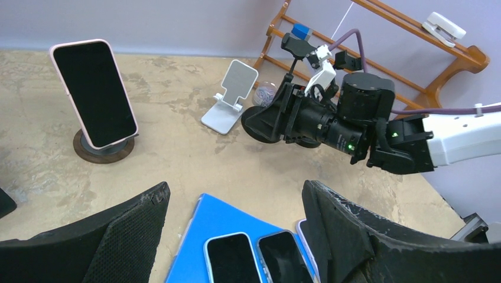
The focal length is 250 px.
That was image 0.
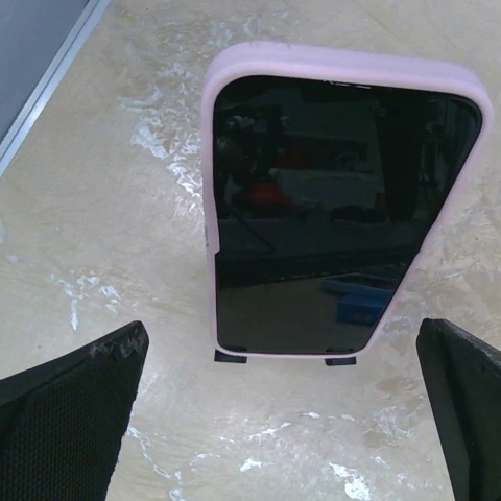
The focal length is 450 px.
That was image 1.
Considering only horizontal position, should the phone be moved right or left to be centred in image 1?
Left.
